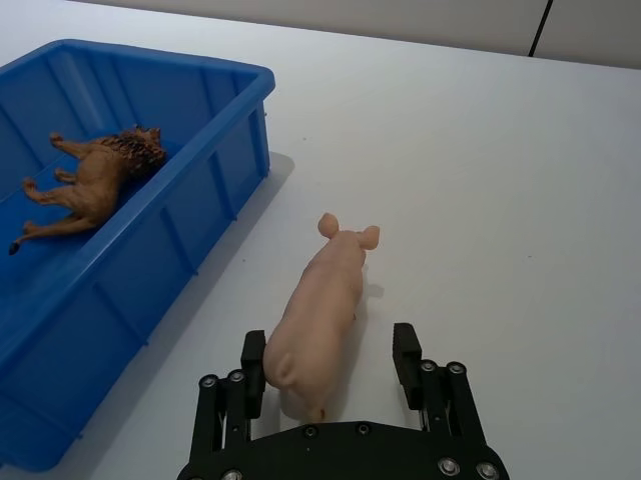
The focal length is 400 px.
the depth at the pink pig doll? I need it in centimeters. Roughly 15.7 centimetres.
Which one is less deep in the scene, the spot at (123,318) or the blue box seen at (215,180)? The spot at (123,318).
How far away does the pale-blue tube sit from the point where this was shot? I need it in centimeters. This image doesn't seem to have a pale-blue tube in it.
Which would the camera see as farther away: the reddish-brown doll or the spot at (420,69)? The spot at (420,69).
